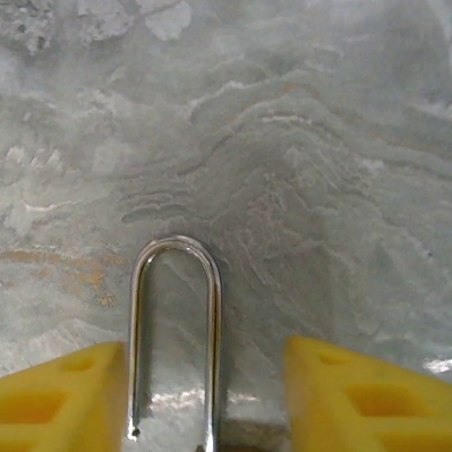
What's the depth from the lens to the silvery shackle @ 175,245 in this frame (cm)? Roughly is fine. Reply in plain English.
The distance from the camera to the silvery shackle @ 175,245 is 11 centimeters.

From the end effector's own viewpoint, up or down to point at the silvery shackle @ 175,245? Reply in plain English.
To face the silvery shackle @ 175,245 head-on, the arm should shift in its camera frame up.

